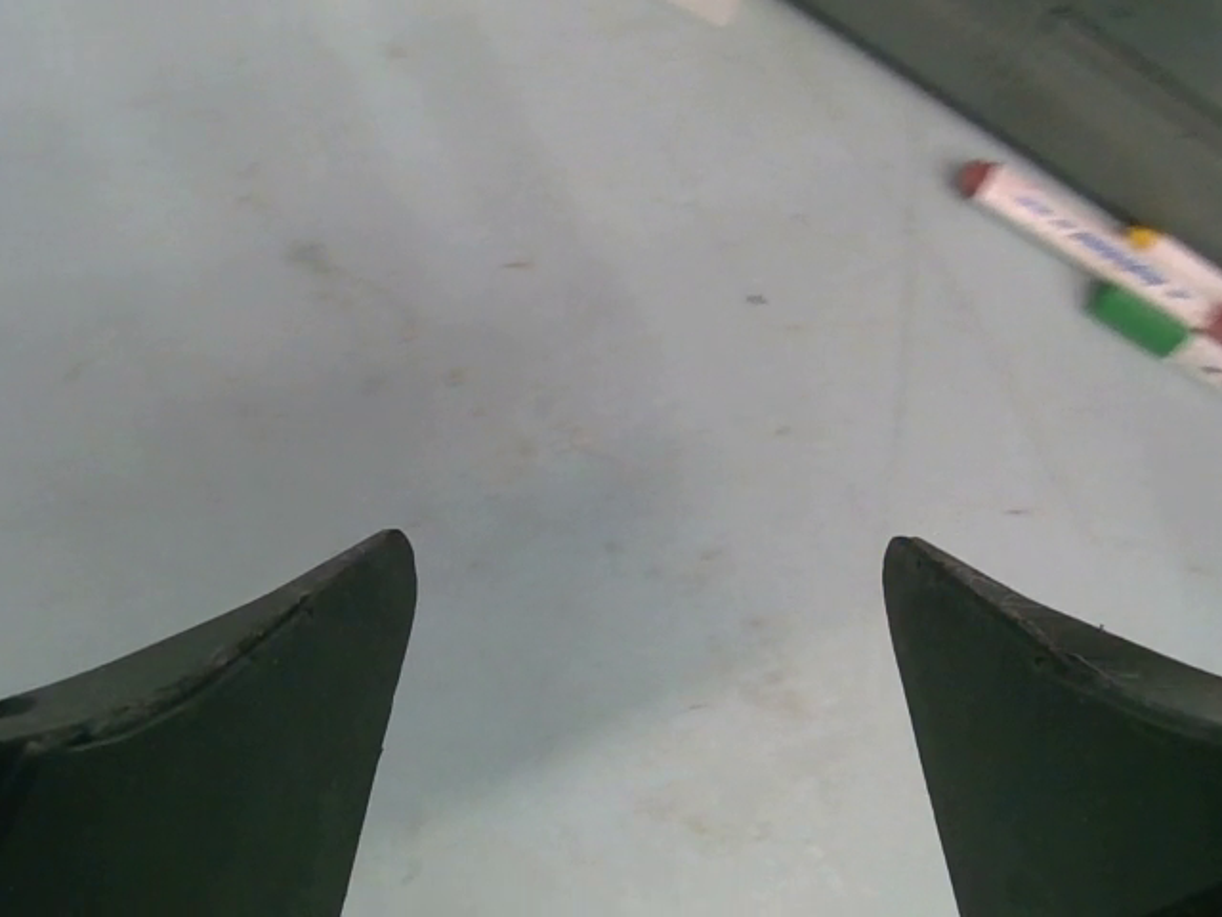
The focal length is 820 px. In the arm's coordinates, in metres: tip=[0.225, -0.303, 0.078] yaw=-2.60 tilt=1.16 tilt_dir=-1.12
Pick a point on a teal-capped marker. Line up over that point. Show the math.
Teal-capped marker: at (1135, 319)
Spot straight below the gripper: (594, 600)
Error right in the image ≈ 0.173 m
Error up in the image ≈ 0.091 m
Image right, in the arm's axes = (cos(yaw), sin(yaw)) = (cos(-2.60), sin(-2.60)) = (-0.857, -0.516)
Image up, in the arm's axes = (-sin(yaw), cos(yaw)) = (0.516, -0.857)
Move = error right * image right + error up * image up = 0.173 * (-0.857, -0.516) + 0.091 * (0.516, -0.857) = (-0.101, -0.167) m
New position = tip + move = (0.225, -0.303) + (-0.101, -0.167) = (0.124, -0.470) m
Length of the move = sqrt((-0.101)^2 + (-0.167)^2) = 0.195 m
Lined up to begin with (within 0.02 m)? 0.195 >= 0.02, so no
